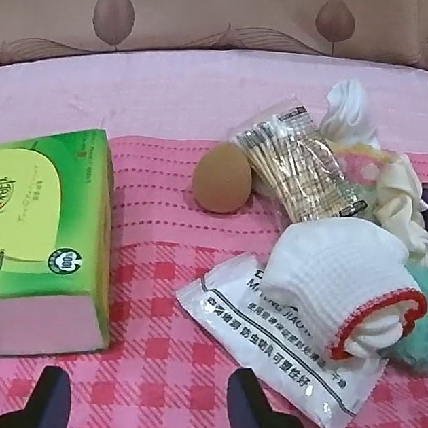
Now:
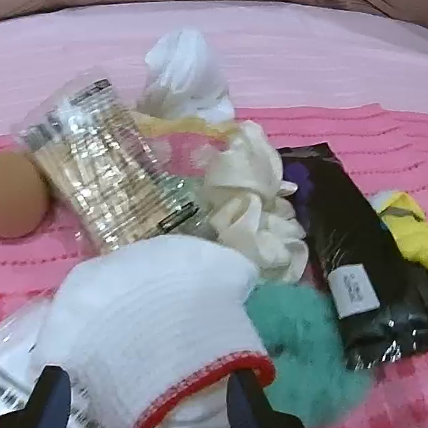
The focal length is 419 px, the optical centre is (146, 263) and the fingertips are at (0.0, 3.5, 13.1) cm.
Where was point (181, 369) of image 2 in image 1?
[375, 292]
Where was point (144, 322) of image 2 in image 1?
[346, 262]
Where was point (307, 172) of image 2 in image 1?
out of view
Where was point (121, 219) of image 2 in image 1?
[313, 205]
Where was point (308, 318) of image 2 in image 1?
out of view
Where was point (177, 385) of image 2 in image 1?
[373, 300]
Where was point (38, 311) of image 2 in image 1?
[248, 261]
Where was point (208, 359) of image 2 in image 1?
[392, 288]
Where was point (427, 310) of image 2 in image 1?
out of view
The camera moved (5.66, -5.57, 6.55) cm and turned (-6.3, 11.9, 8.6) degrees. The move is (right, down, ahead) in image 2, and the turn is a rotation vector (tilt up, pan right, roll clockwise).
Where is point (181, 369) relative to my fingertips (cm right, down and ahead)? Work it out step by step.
Match in image 1: (375, 292)
Lens distortion: large, but it has little effect on this depth
Without the rotation = (375, 292) rotated by (6.3, -11.9, -8.6) degrees = (271, 220)
Disparity in y = 220 - 369 = -149 px
Pixels from centre = 220 - 263 = -43 px
Depth = (focal length * move down - pixels from centre * move ahead) / disparity = (419 * (-5.57) - (-43) * 6.55) / (-149) = (-2333.83 - (-281.65)) / (-149) = -2052.18 / (-149) = 13.8 cm
Right of the camera = (x - centre x) * depth / focal length = (181 - 146) * 13.8 / 419 = 1.2 cm
Down from the camera = (y - centre y) * depth / focal length = (369 - 263) * 13.8 / 419 = 3.5 cm
From the fingertips = (right, down, depth) - fingertips = (1.2, 3.5, 13.8) - (0.0, 3.5, 13.1) = (1.2, 0.0, 0.7) cm
Between the fingers? maybe
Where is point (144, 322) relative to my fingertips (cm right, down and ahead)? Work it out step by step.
Match in image 1: (346, 262)
Lens distortion: large, but it has little effect on this depth
Without the rotation = (346, 262) rotated by (6.3, -11.9, -8.6) degrees = (244, 196)
Disparity in y = 196 - 322 = -126 px
Pixels from centre = 196 - 263 = -67 px
Depth = (focal length * move down - pixels from centre * move ahead) / disparity = (419 * (-5.57) - (-67) * 6.55) / (-126) = (-2333.83 - (-438.85)) / (-126) = -1894.98 / (-126) = 15.0 cm
Right of the camera = (x - centre x) * depth / focal length = (144 - 146) * 15.0 / 419 = -0.1 cm
Down from the camera = (y - centre y) * depth / focal length = (322 - 263) * 15.0 / 419 = 2.1 cm
From the fingertips = (right, down, depth) - fingertips = (-0.1, 2.1, 15.0) - (0.0, 3.5, 13.1) = (-0.1, -1.4, 1.9) cm
Between the fingers? no
